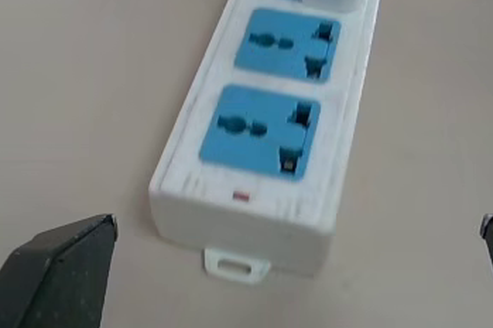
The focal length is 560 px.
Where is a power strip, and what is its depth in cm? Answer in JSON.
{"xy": [247, 183], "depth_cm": 16.4}
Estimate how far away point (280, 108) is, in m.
0.18
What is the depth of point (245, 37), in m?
0.20
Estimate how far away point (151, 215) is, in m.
0.20
